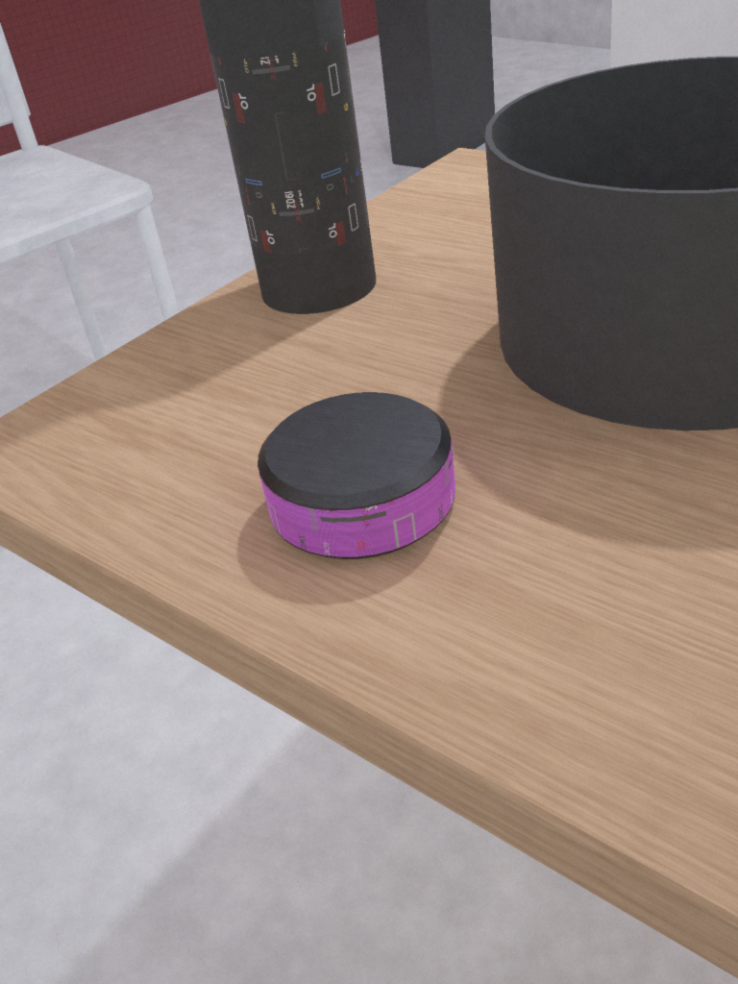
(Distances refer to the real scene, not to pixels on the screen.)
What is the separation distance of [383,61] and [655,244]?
242.3 cm

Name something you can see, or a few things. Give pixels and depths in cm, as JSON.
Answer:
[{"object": "can", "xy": [357, 475], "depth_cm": 38.3}]

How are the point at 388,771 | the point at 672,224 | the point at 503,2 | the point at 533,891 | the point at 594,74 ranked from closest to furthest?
1. the point at 388,771
2. the point at 672,224
3. the point at 594,74
4. the point at 533,891
5. the point at 503,2

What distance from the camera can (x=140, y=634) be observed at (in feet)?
4.290

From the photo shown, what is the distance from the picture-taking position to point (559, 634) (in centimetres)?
34.8

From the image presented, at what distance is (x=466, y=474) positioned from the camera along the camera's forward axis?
17.04 inches

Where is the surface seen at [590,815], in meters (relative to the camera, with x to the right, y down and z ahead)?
(0.068, 0.100, 0.288)

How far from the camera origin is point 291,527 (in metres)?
0.393

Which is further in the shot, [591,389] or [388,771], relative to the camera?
[591,389]

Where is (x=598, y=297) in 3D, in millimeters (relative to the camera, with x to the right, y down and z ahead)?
(102, -86, 415)

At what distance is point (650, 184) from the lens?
55.8 cm

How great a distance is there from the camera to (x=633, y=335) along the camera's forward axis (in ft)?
1.367

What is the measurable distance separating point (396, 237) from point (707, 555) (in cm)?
37.4

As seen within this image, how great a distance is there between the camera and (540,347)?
459mm

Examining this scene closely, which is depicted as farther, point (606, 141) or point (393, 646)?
point (606, 141)

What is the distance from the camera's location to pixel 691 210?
37.3 centimetres

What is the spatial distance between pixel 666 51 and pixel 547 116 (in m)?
0.529

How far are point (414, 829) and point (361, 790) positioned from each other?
8.0 centimetres
